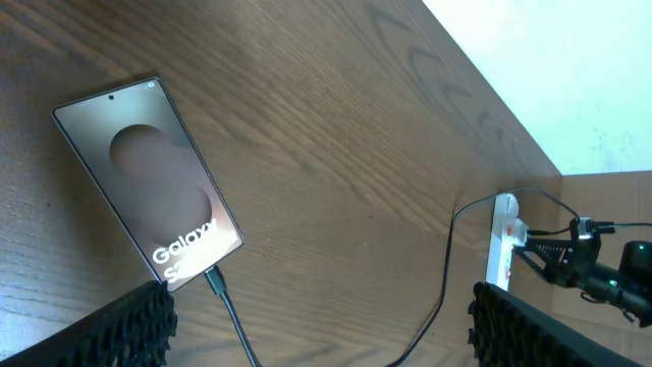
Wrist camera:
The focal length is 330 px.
[request] Which is farther away in this picture, the surface at 557,75 or the surface at 315,109?
A) the surface at 315,109 B) the surface at 557,75
[reply] B)
[request] How far apart, point to point, are the surface at 583,310 and the surface at 538,154?
A) 457 mm B) 277 mm
[reply] A)
[request] Please determine how far apart the surface at 137,269 and the surface at 557,75 are.
A) 476 mm B) 756 mm
[reply] B)
[request] The surface at 592,101 — depth?
A) 687 mm B) 343 mm C) 485 mm
[reply] A)
[request] Range to the surface at 583,310?
A) 1287 mm B) 1806 mm C) 918 mm D) 2535 mm
[reply] C)
[request] Give the range difference of the surface at 538,154 relative to the surface at 137,269.
A) 641 mm B) 382 mm
[reply] A)
[request] Find the distance between the surface at 315,109 and the surface at 463,249.
A) 399 mm B) 183 mm
[reply] A)
[request] Is the separation between the surface at 463,249 and the camera under 900 mm?
A) No B) Yes
[reply] B)
